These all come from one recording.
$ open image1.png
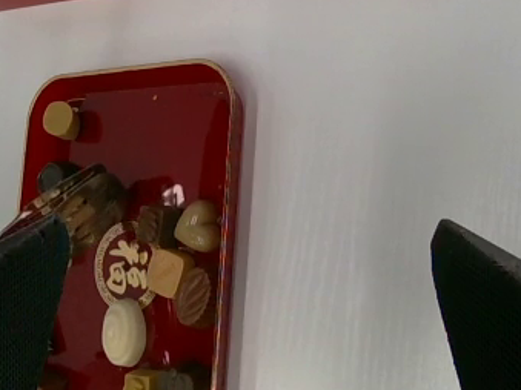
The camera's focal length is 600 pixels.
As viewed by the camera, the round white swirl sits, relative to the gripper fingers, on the left.
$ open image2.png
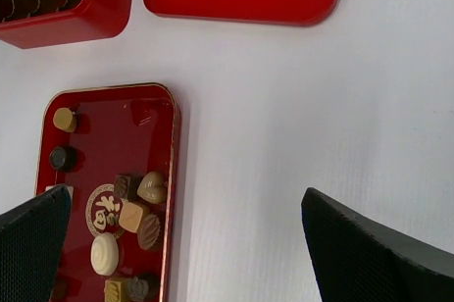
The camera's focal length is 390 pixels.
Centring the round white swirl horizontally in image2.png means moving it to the right.
